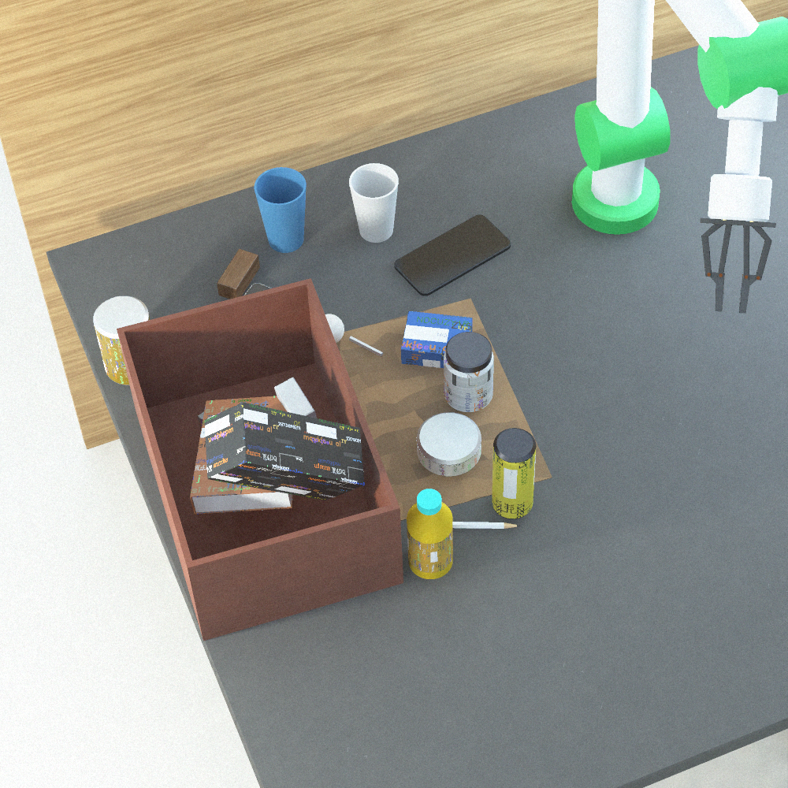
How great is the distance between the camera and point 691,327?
8.445ft

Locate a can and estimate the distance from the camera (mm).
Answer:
[513,473], 2303 mm

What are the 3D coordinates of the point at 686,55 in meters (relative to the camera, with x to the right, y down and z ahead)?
(0.458, -0.530, 2.904)

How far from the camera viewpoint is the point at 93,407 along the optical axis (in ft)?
10.427

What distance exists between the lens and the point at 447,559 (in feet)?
7.613

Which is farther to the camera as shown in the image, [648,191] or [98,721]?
[98,721]

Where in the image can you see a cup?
(282,207)

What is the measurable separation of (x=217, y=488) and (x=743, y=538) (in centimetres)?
67.2

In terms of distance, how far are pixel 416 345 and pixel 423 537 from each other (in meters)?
0.356

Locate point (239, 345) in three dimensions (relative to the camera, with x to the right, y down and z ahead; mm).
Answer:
(-206, -64, 2470)

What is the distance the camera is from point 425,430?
2.436 m

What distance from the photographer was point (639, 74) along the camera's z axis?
8.164 feet

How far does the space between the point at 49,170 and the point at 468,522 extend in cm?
85.5

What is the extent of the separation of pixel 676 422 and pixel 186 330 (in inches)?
26.03

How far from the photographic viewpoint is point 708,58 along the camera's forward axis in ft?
7.700

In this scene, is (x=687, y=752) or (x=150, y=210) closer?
(x=687, y=752)

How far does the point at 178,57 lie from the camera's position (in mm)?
2666

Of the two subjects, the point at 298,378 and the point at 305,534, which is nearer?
the point at 305,534

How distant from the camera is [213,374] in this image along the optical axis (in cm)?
250.0
